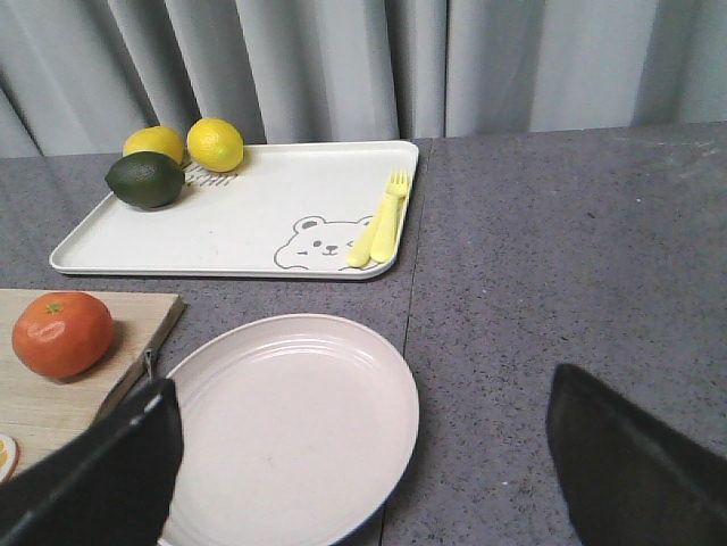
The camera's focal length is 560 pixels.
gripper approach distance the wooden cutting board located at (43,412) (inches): 10.3
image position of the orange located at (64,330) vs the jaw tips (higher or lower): higher
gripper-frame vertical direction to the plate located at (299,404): down
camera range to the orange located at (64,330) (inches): 16.9
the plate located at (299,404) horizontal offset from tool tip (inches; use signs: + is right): -2.0
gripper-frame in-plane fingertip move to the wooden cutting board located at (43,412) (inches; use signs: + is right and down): -9.7, 7.4
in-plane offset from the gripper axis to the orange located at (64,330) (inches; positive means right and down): -9.1, 5.1
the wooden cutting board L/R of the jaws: left
